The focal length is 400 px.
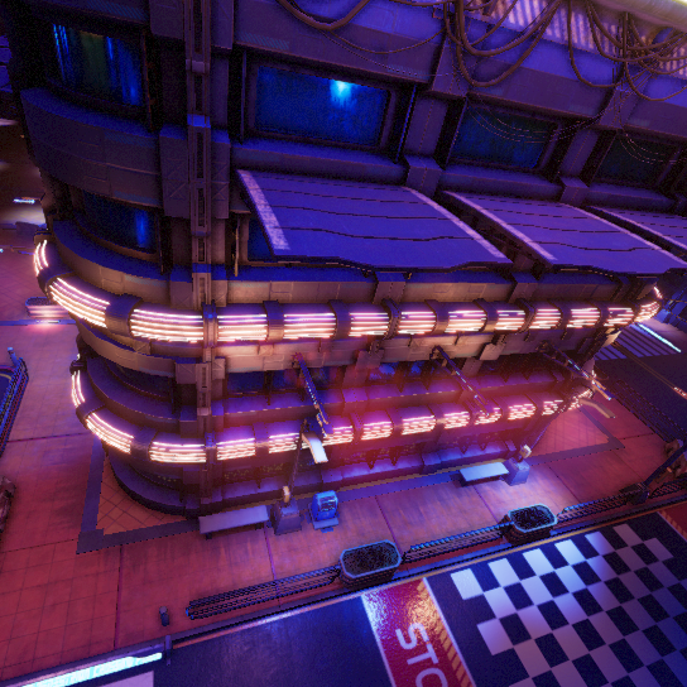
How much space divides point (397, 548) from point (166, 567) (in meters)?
8.59

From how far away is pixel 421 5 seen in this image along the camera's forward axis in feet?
24.4

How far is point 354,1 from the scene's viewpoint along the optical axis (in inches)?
302

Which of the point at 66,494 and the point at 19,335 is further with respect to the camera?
the point at 19,335

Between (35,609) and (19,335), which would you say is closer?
(35,609)

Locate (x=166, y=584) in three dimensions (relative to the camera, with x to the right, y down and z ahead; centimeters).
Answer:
(-599, 811, 1301)

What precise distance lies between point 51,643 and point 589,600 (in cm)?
1889

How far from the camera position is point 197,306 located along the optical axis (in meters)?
9.78

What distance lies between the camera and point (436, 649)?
1328 cm

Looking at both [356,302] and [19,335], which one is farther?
[19,335]

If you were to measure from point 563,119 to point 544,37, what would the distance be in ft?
9.09

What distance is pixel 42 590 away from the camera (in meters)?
12.1

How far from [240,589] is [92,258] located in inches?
413

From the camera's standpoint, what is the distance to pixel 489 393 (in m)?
16.9

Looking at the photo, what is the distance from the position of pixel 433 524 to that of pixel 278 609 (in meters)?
7.25

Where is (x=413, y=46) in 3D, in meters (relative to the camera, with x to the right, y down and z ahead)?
(1.31, -5.60, 7.99)

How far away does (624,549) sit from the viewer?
18110 millimetres

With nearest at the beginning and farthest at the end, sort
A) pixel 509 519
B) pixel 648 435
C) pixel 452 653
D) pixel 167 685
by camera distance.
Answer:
pixel 167 685 → pixel 452 653 → pixel 509 519 → pixel 648 435

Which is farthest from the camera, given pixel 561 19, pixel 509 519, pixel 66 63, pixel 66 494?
pixel 509 519

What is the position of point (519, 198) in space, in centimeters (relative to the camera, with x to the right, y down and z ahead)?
(469, -383, 1119)

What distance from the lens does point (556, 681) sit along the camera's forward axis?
522 inches

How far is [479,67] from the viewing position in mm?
9099

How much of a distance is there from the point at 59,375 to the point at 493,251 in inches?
827
